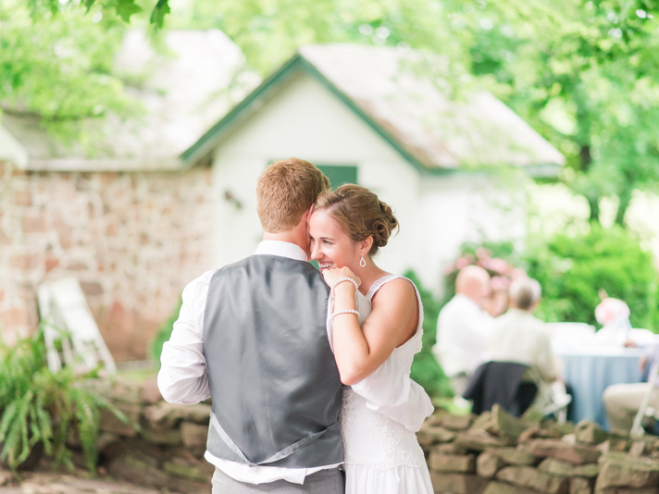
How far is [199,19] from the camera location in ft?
44.0

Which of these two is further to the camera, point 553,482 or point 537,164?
point 537,164

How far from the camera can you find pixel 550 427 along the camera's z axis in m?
4.15

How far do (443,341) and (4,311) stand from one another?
5.57 meters

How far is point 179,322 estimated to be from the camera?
2076mm

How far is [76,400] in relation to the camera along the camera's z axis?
4.58 meters

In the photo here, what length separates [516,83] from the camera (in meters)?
8.45

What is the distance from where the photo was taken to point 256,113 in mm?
9483

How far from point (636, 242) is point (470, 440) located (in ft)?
26.1

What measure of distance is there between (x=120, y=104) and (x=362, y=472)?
6.40 m

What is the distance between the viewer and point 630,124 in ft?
38.7

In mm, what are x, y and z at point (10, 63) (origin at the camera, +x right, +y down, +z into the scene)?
(-2548, -1469, 5962)

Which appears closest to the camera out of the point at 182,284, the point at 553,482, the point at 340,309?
the point at 340,309

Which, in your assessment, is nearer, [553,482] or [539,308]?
[553,482]

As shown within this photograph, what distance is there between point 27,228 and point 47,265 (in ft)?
1.67

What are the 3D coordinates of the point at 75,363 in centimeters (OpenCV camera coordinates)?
(-165, 75, 484)

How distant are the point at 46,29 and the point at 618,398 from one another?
18.7 feet

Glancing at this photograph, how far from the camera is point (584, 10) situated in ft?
17.8

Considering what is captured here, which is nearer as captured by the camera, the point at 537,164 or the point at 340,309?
the point at 340,309

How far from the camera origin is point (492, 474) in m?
3.87

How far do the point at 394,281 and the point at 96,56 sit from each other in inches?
269

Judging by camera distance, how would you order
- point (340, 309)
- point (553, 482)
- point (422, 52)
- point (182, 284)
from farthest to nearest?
point (182, 284) > point (422, 52) > point (553, 482) > point (340, 309)

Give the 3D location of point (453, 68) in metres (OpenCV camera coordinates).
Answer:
(1.34, -1.92, 7.95)
